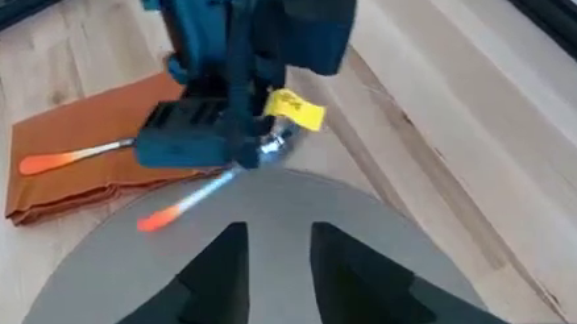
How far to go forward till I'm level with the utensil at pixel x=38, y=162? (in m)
0.293
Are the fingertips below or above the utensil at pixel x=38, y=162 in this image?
Below
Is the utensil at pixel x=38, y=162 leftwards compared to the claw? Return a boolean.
True
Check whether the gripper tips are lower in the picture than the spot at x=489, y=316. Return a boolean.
False
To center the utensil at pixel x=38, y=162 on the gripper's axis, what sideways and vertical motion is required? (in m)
left 0.207, then down 0.080
